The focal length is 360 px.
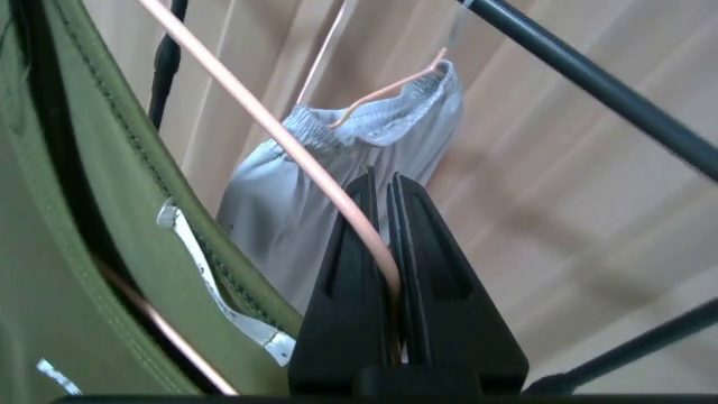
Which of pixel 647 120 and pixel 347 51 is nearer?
pixel 647 120

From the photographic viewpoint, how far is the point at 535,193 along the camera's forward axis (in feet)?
1.96

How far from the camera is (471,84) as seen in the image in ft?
1.85

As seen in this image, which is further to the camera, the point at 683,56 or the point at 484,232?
the point at 484,232

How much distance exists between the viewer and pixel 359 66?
61.8 cm

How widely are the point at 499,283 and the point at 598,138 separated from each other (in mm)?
325

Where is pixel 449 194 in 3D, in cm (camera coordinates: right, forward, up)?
(17.0, 66.8, 1.6)

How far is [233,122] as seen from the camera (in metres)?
0.78

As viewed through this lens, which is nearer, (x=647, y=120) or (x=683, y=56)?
(x=647, y=120)

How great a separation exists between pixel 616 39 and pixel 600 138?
13.3 centimetres

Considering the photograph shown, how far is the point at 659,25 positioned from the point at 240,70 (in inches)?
25.96

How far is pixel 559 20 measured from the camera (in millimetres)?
471

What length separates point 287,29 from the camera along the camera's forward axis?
0.62 metres

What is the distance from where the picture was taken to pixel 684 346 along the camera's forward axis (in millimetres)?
615

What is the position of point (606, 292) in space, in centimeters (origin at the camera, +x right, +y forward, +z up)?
(43.7, 62.9, -15.5)

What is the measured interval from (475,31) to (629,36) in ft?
0.62

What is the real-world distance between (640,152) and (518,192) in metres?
0.17

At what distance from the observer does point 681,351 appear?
2.040 feet

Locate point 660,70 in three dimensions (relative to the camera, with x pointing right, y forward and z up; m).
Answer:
(0.381, 0.449, 0.168)

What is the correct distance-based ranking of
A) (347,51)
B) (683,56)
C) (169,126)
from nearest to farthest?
(683,56)
(347,51)
(169,126)

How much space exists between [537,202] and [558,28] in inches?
10.49

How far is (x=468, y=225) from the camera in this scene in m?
0.68

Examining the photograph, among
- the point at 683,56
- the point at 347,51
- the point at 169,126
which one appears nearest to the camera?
the point at 683,56
